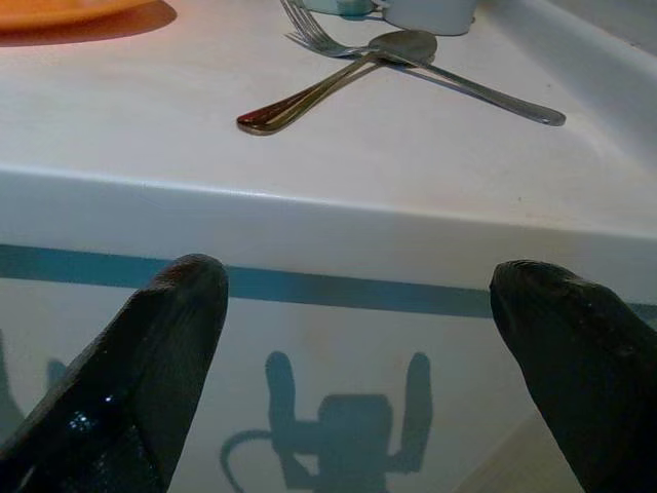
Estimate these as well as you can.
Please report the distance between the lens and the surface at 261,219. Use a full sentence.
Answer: Along the camera's viewing axis, the surface at 261,219 is 0.147 metres out.
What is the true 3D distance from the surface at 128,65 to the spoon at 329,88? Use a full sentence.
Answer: The surface at 128,65 and the spoon at 329,88 are 0.107 metres apart.
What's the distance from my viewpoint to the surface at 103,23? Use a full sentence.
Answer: The distance between the lens and the surface at 103,23 is 0.255 metres.
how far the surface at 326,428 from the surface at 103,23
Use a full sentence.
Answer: The direct distance between the surface at 326,428 and the surface at 103,23 works out to 0.298 metres.
